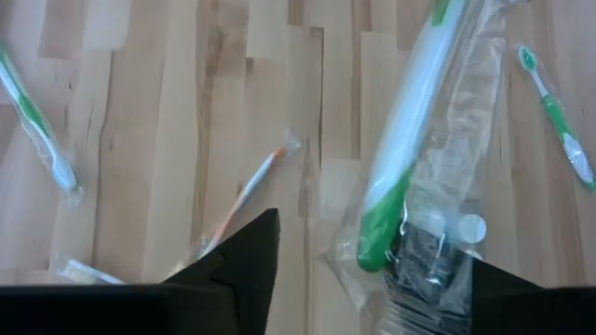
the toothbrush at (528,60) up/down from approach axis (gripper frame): up by 0.058 metres
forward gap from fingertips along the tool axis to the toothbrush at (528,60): 0.288 metres
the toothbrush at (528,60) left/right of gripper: right
